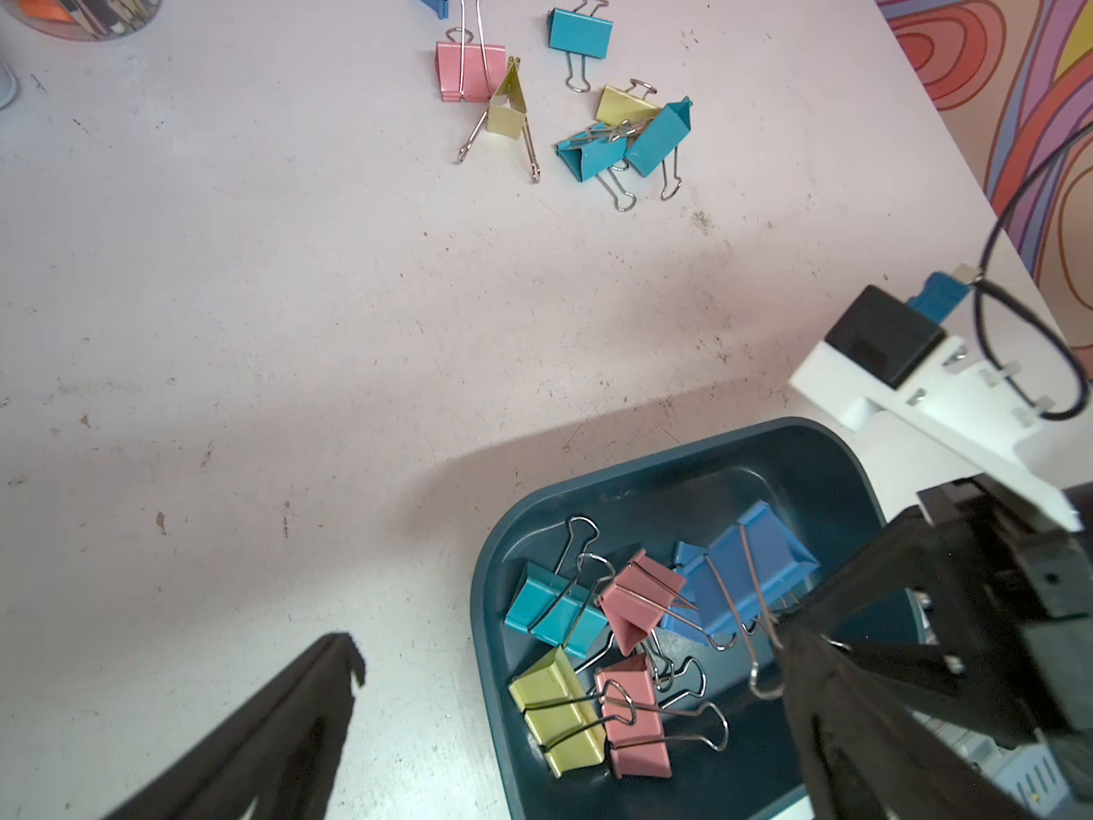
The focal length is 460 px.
Q: If the teal clip located at 666,132 were moved to the other side of the pink clip located at 479,89, which way would it travel in the picture, right or left?
A: left
Q: Would sliding the teal clip located at 666,132 a little rightward in the image bring it nearer to the pink clip located at 479,89?
A: no
Q: If a robot cleared objects in order of distance from the camera, nearest first, would the pink clip located at 479,89 be cleared before the blue clip located at 784,562?
A: no
Q: If a grayscale depth render shows close things white and distant things black, which would be whiter, the teal clip located at 666,132 or the blue clip located at 784,562?
A: the blue clip
